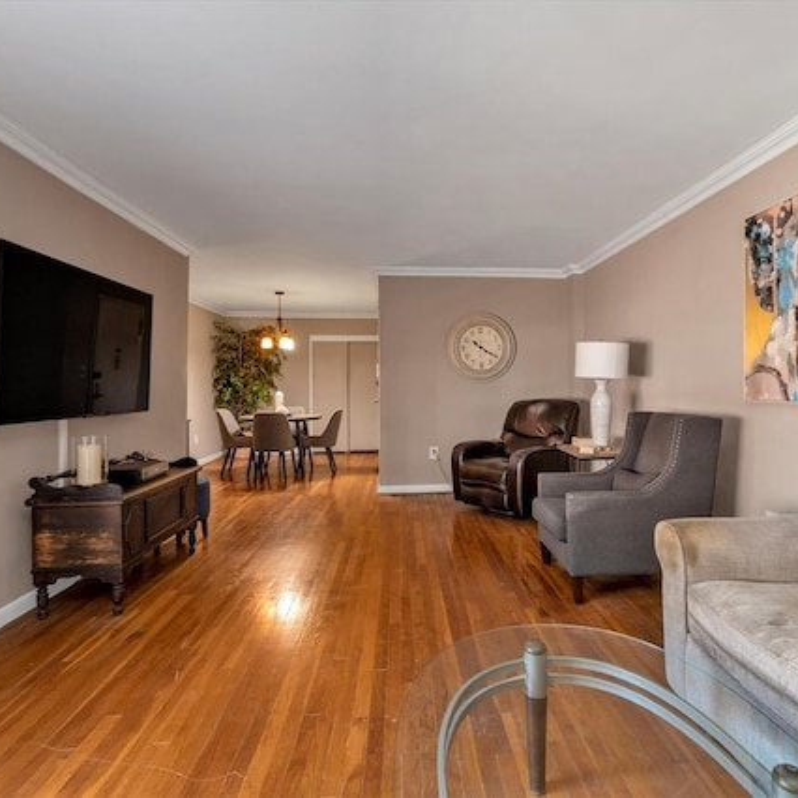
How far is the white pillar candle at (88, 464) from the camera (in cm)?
278.7
